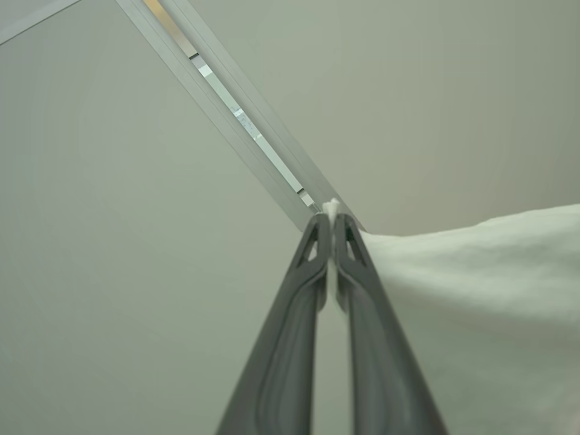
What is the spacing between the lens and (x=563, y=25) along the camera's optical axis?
50.7 centimetres

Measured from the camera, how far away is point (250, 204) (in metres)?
0.459

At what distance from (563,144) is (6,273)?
938mm

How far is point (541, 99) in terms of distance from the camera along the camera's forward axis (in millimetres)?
496

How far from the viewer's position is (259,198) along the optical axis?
46.0 centimetres

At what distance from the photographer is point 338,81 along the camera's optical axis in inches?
18.63

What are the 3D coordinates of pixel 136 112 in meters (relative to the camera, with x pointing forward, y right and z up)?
(0.459, -0.229, 0.158)

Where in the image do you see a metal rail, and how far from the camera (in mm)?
(226, 102), 476 mm

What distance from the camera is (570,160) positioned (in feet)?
1.630

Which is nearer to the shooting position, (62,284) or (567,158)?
(62,284)

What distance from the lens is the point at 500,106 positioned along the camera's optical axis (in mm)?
489

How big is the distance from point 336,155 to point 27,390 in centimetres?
54.8

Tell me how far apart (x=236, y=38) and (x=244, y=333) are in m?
0.457

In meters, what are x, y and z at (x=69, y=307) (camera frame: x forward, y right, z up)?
(0.432, -0.303, -0.124)

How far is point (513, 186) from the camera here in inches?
19.10

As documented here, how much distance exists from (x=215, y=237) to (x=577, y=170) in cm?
67.4
